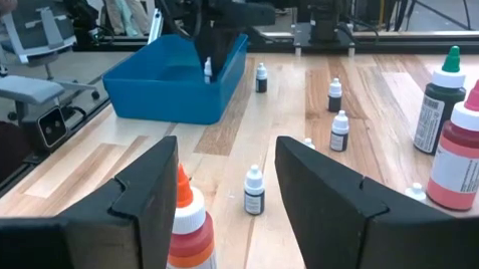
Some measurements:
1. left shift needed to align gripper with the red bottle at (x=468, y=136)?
No.
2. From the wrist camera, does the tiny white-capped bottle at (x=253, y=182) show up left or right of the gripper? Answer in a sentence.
The lateral correction needed for the tiny white-capped bottle at (x=253, y=182) is to the right.
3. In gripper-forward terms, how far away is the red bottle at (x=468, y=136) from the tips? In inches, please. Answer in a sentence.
Looking down the gripper's axis, the fingertips are behind the red bottle at (x=468, y=136) by 5.5 in.
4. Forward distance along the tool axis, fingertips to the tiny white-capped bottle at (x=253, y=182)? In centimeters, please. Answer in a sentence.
The tiny white-capped bottle at (x=253, y=182) lies ahead of the gripper tips, along the gripper axis, by 15.6 cm.
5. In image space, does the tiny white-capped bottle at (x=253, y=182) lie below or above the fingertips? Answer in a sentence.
The tiny white-capped bottle at (x=253, y=182) appears below the fingertips in the photo.
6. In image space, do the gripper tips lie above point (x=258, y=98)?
No.
